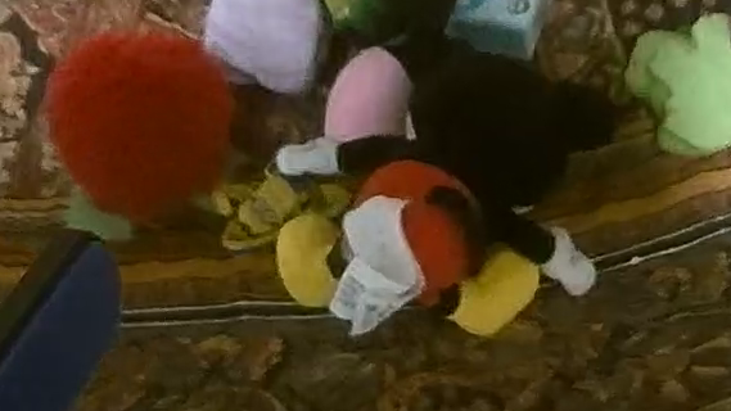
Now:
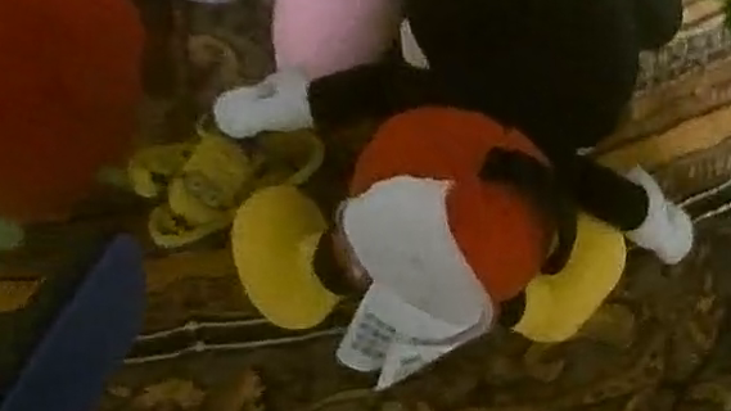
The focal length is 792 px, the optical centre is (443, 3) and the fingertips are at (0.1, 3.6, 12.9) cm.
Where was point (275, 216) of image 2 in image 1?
[306, 232]
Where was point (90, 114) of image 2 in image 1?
[191, 158]
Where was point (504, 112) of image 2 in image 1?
[454, 170]
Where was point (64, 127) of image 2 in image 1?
[172, 165]
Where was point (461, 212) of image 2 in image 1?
[411, 223]
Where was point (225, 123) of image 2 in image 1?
[282, 167]
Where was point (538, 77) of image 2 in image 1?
[486, 154]
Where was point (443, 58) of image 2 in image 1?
[425, 134]
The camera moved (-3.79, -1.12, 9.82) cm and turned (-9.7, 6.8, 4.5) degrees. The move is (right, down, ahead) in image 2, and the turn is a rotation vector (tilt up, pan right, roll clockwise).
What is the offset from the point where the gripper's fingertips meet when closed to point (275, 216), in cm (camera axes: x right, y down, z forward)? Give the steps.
In image 1: (306, 232)
Lens distortion: small
With the camera's turn undone = (306, 232) rotated by (9.7, -6.8, -4.5) degrees = (226, 110)
Parallax in y = 110 - 216 = -106 px
Pixels from centre = 110 - 3 = 107 px
Depth = (focal length * move down - pixels from centre * move ahead) / parallax = (792 * (-1.12) - 107 * 9.82) / (-106) = (-887.04 - 1050.74) / (-106) = -1937.78 / (-106) = 18.3 cm
Right of the camera: about -4.0 cm
Down from the camera: about 5.1 cm
Offset = (right, down, depth) - fingertips = (-4.0, 5.1, 18.3) - (0.1, 3.6, 12.9) = (-4.1, 1.5, 5.4) cm
Between the fingers? no
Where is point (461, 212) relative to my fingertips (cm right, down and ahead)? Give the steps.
In image 1: (411, 223)
Lens distortion: small
With the camera's turn undone = (411, 223) rotated by (9.7, -6.8, -4.5) degrees = (330, 91)
Parallax in x = 330 - 461 = -131 px
Pixels from centre = 330 - 443 = -113 px
Depth = (focal length * move right - pixels from centre * move ahead) / parallax = (792 * (-3.79) - (-113) * 9.82) / (-131) = (-3001.68 - (-1109.66)) / (-131) = -1892.02 / (-131) = 14.4 cm
Right of the camera = (x - centre x) * depth / focal length = (461 - 443) * 14.4 / 792 = 0.3 cm
Down from the camera = (y - centre y) * depth / focal length = (212 - 3) * 14.4 / 792 = 3.8 cm
Offset = (right, down, depth) - fingertips = (0.3, 3.8, 14.4) - (0.1, 3.6, 12.9) = (0.2, 0.2, 1.5) cm
Between the fingers? maybe
